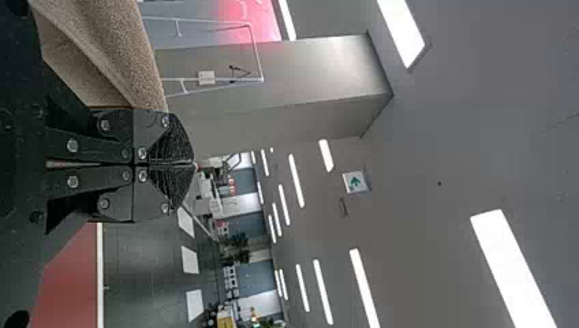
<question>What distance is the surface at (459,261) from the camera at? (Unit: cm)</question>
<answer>Looks like 209.6cm.</answer>
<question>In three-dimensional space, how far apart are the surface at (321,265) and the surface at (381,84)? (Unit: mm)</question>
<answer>It's about 4227mm.</answer>
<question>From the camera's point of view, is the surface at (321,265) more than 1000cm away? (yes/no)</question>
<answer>No</answer>
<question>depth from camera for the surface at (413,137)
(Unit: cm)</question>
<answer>Looks like 239.6cm.</answer>
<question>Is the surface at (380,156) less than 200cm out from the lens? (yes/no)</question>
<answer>No</answer>
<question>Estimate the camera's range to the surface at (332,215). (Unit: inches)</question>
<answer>185.5in or so.</answer>
